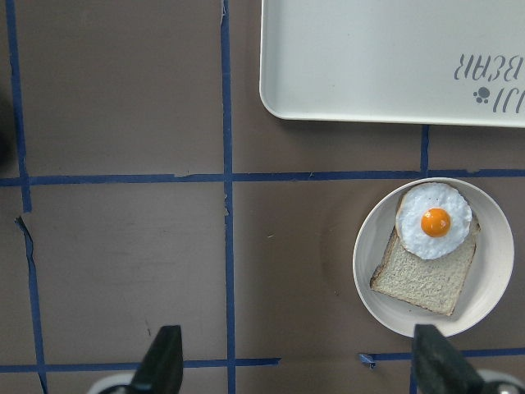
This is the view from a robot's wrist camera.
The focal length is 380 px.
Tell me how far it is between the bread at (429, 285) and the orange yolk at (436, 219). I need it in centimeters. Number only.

8.7

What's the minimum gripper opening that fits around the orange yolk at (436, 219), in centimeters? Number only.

3.2

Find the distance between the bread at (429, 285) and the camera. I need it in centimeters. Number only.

46.6

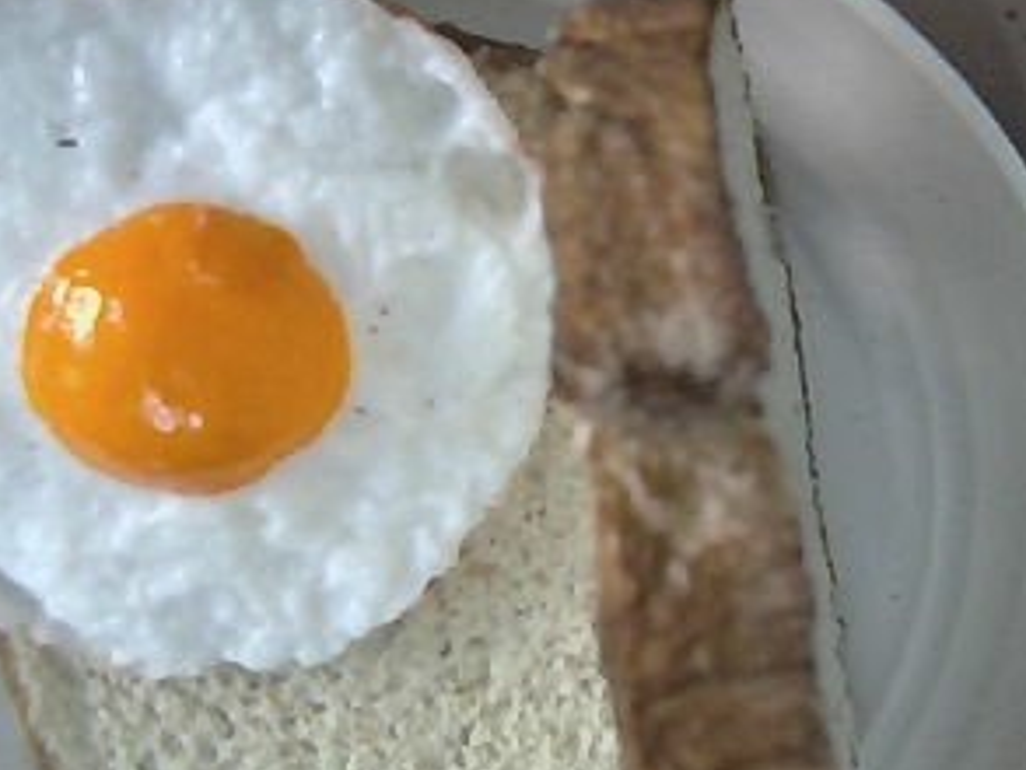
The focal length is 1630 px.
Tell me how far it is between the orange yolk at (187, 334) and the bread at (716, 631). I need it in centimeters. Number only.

8.8

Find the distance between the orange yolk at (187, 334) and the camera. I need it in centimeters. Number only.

18.1

